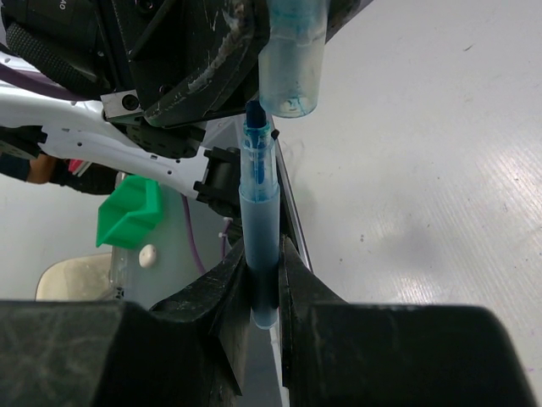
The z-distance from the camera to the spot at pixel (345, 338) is 0.03m.
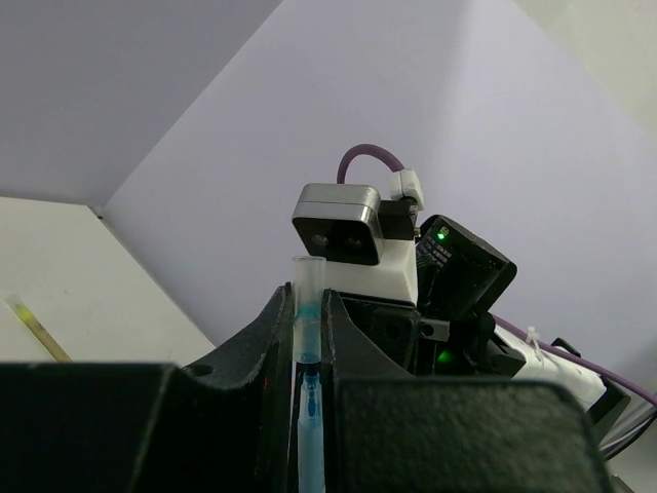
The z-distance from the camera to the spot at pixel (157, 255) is 0.86m.
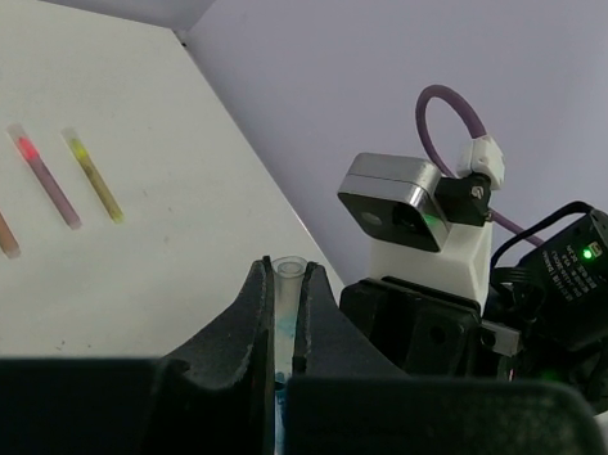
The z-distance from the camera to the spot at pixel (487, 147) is 0.21m.
